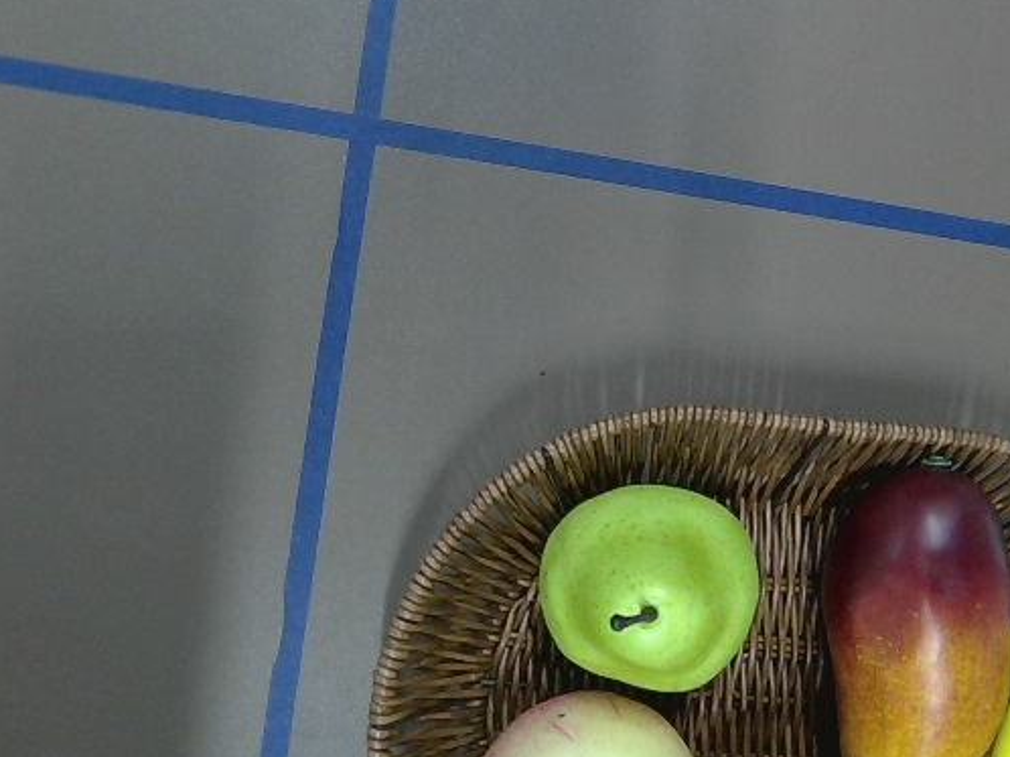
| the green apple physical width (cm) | 7.3 |
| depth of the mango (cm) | 32.3 |
